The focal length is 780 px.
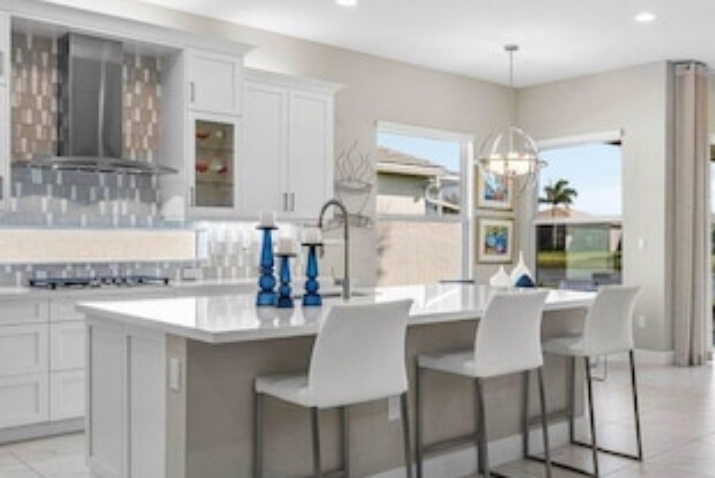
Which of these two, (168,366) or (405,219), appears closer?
(168,366)

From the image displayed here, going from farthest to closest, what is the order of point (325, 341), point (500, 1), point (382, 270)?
point (382, 270) > point (500, 1) > point (325, 341)

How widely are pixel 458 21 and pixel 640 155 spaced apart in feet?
7.92

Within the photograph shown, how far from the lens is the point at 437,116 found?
298 inches

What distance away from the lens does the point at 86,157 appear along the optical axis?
17.1 ft

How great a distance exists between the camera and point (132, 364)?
3.41 m

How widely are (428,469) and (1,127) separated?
323 centimetres

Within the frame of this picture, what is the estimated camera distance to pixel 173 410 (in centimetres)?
310

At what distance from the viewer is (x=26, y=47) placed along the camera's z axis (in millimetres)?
5273

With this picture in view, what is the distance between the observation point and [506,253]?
26.8 feet

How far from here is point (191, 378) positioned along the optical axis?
9.91 ft

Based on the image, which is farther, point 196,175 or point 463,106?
point 463,106

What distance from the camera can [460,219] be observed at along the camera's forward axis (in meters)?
7.88

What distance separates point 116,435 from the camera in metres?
3.61

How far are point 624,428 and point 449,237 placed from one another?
3.39 metres

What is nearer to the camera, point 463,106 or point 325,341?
point 325,341

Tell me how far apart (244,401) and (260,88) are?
3.38 meters

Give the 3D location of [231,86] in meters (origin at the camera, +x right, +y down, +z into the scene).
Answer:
(-0.88, -1.10, 5.82)

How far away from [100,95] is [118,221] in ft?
2.95

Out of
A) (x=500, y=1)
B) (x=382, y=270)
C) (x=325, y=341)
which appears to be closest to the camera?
(x=325, y=341)

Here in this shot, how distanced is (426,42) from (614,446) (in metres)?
3.74

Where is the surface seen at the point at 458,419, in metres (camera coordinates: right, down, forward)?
(0.52, 0.91, 3.91)

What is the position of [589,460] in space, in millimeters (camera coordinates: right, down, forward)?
(1248, 1194, 4059)
